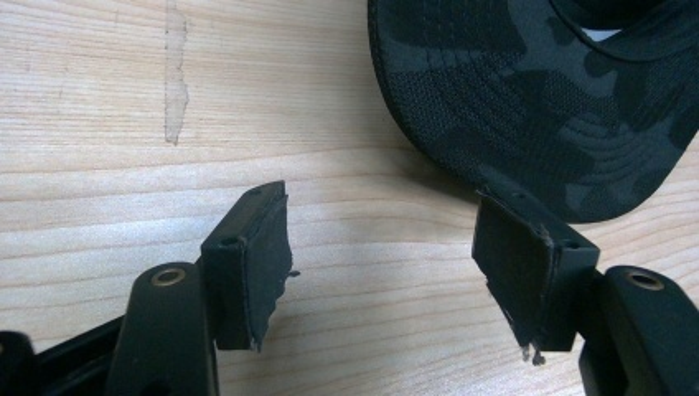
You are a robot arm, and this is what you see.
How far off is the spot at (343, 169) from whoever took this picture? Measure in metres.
0.15m.

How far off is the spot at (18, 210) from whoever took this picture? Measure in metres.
0.11m.

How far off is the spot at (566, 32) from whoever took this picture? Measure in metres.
0.14m.

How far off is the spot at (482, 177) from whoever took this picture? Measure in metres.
0.14m.

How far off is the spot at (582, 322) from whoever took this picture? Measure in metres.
0.07m.

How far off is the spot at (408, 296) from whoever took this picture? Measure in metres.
0.13m.

